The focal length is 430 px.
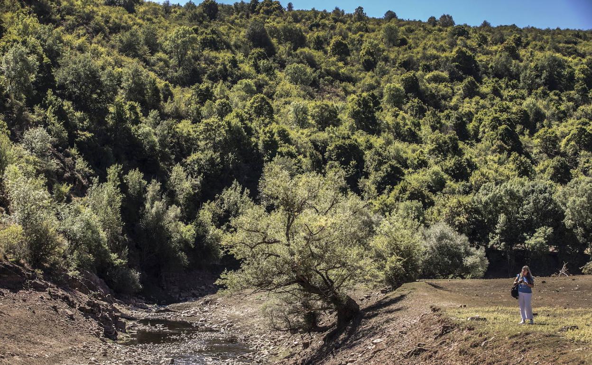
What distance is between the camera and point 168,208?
209 ft

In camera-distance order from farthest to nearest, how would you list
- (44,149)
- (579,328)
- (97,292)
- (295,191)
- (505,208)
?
(505,208) → (44,149) → (97,292) → (295,191) → (579,328)

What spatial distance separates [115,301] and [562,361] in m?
35.8

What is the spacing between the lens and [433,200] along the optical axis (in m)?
77.9

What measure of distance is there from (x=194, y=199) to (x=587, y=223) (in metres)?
59.4

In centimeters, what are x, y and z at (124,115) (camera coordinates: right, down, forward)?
(-2972, -1163, 7369)

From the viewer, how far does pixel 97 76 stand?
73.8m

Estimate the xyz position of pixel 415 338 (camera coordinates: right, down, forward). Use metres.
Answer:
(5.02, 6.55, 17.83)

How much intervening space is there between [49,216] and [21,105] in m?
34.9

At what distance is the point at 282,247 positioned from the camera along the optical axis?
875 inches

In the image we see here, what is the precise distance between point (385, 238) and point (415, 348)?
50.6ft

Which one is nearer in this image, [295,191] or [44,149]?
[295,191]

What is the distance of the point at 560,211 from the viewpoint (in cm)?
6297

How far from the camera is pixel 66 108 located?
64.8 m

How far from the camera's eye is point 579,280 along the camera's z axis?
26203 mm

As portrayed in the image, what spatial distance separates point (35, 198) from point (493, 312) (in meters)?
29.3

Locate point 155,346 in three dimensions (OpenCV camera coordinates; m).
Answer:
(-9.02, 10.51, 27.27)

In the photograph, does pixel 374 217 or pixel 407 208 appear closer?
pixel 374 217

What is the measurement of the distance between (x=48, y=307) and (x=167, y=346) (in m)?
7.51

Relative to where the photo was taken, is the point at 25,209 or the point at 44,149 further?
the point at 44,149

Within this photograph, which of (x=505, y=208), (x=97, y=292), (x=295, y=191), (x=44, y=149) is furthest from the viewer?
(x=505, y=208)

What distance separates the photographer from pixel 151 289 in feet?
169

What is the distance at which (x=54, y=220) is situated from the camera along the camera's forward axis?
100 ft
